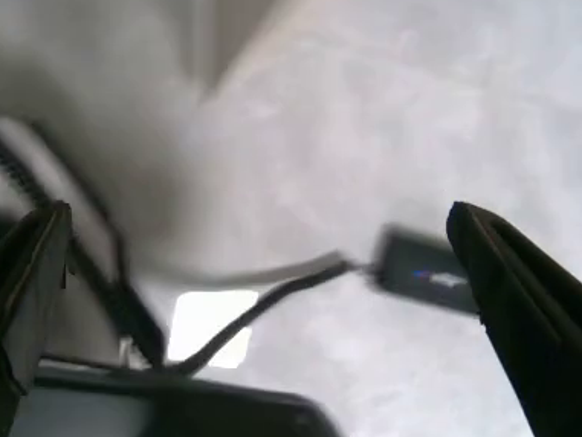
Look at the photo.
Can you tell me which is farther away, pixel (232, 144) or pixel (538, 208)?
pixel (538, 208)
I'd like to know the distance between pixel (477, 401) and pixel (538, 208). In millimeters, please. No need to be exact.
352
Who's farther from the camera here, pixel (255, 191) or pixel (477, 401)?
pixel (477, 401)
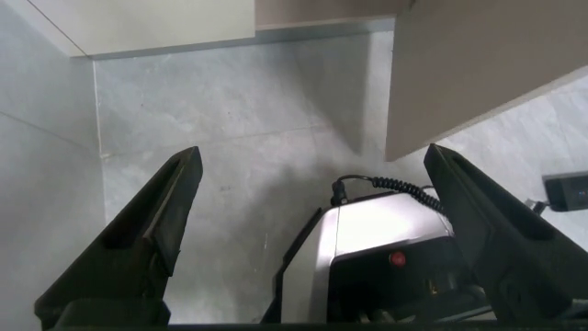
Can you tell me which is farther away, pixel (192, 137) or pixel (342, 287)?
pixel (192, 137)
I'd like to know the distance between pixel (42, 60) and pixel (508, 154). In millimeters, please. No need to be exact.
1212
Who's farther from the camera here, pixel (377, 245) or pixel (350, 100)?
pixel (350, 100)
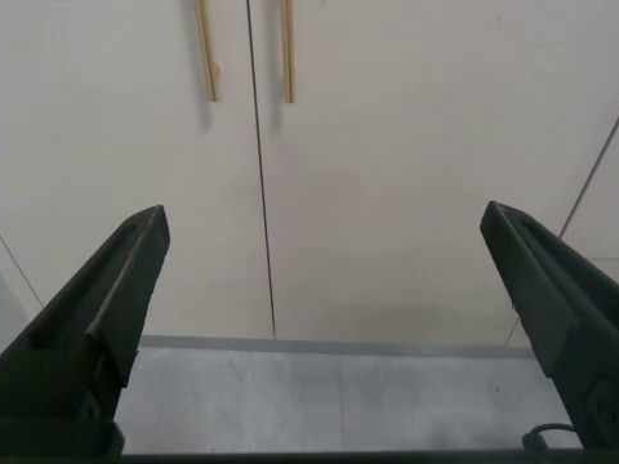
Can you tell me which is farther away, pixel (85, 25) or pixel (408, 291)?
pixel (408, 291)
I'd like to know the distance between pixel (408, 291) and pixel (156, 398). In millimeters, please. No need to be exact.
499
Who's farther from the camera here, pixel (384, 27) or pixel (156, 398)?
pixel (156, 398)
